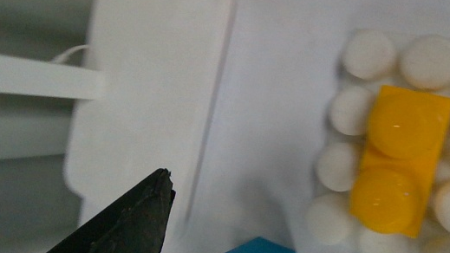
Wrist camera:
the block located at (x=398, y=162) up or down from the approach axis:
Down
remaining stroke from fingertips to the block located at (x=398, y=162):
1.9 inches
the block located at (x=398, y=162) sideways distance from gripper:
Right: 1.8 inches
